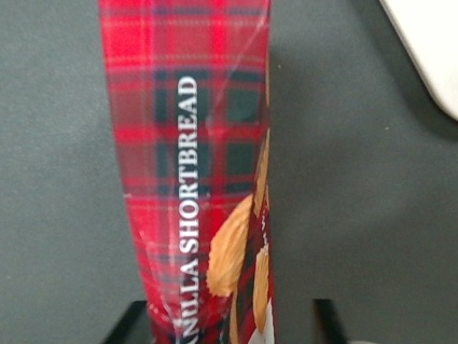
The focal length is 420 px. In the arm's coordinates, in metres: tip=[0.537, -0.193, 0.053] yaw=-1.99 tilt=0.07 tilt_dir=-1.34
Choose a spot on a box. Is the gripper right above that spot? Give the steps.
Box: at (200, 196)
Spot straight below the gripper: (228, 314)
Gap right in the picture ≈ -0.005 m
Gap up in the picture ≈ 0.057 m
Picture right, in the arm's axes = (cos(yaw), sin(yaw)) = (cos(-1.99), sin(-1.99)) = (-0.407, -0.913)
Picture up, in the arm's axes = (-sin(yaw), cos(yaw)) = (0.913, -0.407)
Move = gap right × picture right + gap up × picture up = -0.005 × (-0.407, -0.913) + 0.057 × (0.913, -0.407) = (0.054, -0.019) m
New position = tip + move = (0.537, -0.193) + (0.054, -0.019) = (0.591, -0.212) m
Length of the move = √(0.054² + (-0.019)²) = 0.057 m
Lined up (within 0.02 m)? 0.057 ≥ 0.02, so no
